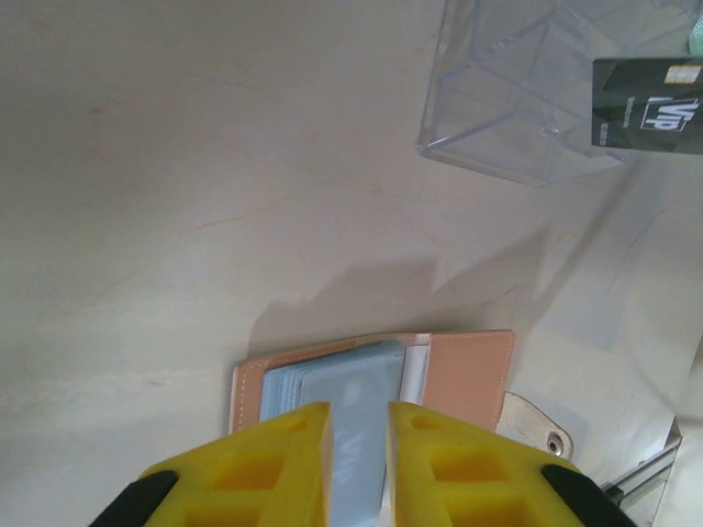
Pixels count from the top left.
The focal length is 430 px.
- the point at x=159, y=94 camera depth: 5.1 inches
- the point at x=435, y=126 camera depth: 7.7 inches
- the point at x=369, y=491 camera depth: 8.3 inches
- the point at x=524, y=23 camera depth: 8.4 inches
- the point at x=531, y=467 camera depth: 2.5 inches
- the point at x=497, y=163 camera depth: 9.0 inches
- lens-to-point at x=356, y=262 distance: 7.5 inches
